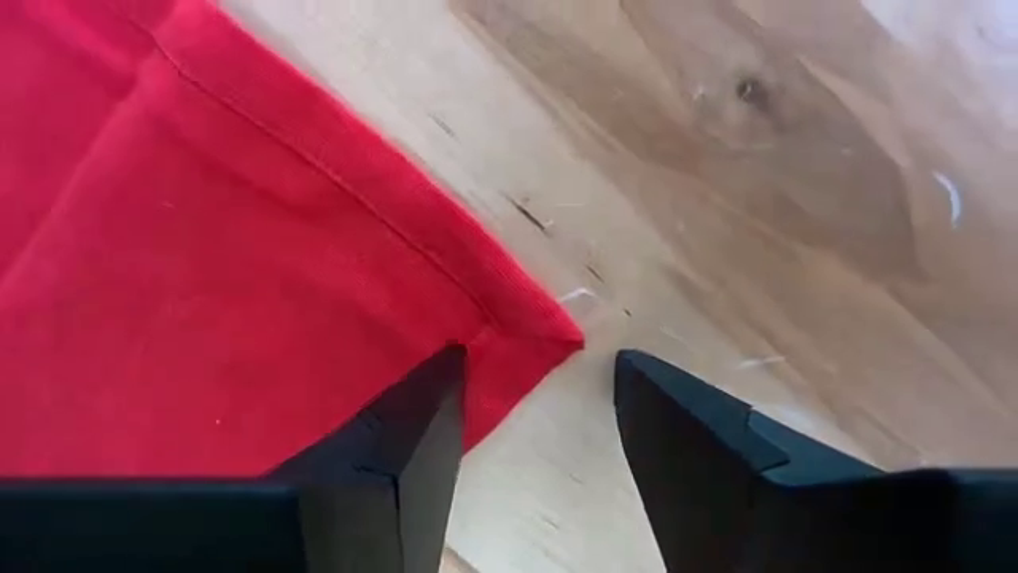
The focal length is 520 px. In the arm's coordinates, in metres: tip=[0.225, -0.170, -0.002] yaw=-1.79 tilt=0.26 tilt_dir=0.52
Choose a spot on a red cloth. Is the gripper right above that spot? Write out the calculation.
Red cloth: pixel (245, 265)
Going straight down, the gripper lands at: (556, 371)
Error right in the picture: about -0.069 m
Error up in the picture: about 0.023 m
Picture right, in the arm's axes = (cos(yaw), sin(yaw)) = (cos(-1.79), sin(-1.79)) = (-0.217, -0.976)
Picture up, in the arm's axes = (-sin(yaw), cos(yaw)) = (0.976, -0.217)
Move = error right * picture right + error up * picture up = -0.069 * (-0.217, -0.976) + 0.023 * (0.976, -0.217) = (0.037, 0.062) m
Goal = tip + move = (0.225, -0.170) + (0.037, 0.062) = (0.262, -0.108) m
Length of the move = sqrt(0.037^2 + 0.062^2) = 0.072 m
Lined up (within 0.02 m)? 0.072 >= 0.02, so no
